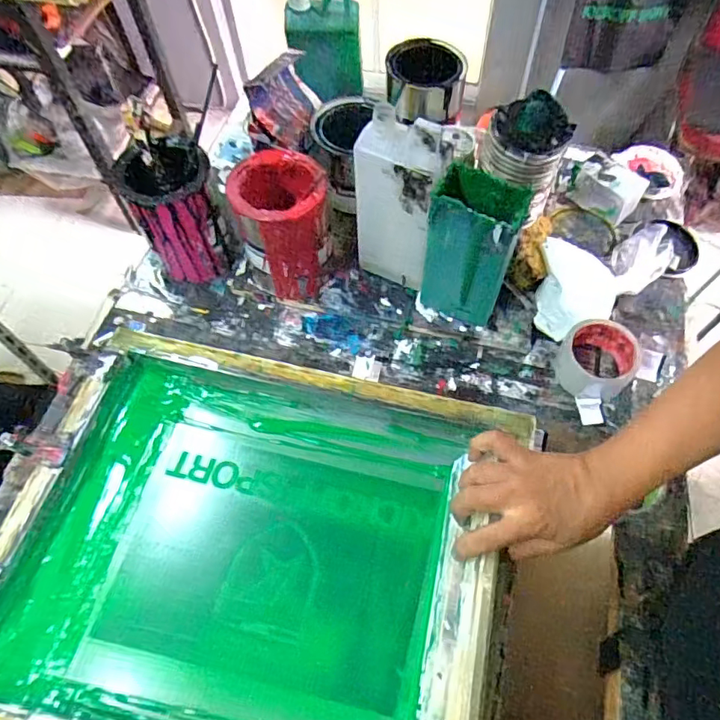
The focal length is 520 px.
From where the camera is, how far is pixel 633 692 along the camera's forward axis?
1.530ft

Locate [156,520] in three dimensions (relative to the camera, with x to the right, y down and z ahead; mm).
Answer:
(-215, 173, 574)

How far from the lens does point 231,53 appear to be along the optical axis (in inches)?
82.22

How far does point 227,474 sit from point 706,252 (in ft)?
6.138

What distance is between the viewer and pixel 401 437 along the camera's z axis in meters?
0.601

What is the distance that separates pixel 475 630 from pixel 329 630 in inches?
6.94

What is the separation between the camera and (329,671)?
0.491 m

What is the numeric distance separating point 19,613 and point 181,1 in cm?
197.8

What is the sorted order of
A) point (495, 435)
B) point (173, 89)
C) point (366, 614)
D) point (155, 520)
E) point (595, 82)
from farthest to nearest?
1. point (173, 89)
2. point (595, 82)
3. point (155, 520)
4. point (366, 614)
5. point (495, 435)

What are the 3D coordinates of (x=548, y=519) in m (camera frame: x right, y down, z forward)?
(0.158, 0.133, 0.415)

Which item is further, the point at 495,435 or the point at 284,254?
the point at 284,254

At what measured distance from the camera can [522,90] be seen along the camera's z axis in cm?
173.8

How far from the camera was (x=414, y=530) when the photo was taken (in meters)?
0.546

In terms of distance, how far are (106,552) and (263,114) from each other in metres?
0.527

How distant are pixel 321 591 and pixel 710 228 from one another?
197.2 centimetres

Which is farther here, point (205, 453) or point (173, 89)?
point (173, 89)

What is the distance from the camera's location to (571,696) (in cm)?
47.9

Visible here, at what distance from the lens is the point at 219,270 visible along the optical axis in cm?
72.6

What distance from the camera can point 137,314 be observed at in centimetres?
71.9

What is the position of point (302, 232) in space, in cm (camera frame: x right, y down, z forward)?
(-6.3, -14.5, 61.2)

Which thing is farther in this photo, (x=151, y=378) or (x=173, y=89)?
(x=173, y=89)

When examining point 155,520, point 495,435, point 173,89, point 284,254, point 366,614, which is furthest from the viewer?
point 173,89

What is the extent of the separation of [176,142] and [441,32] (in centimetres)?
186.3
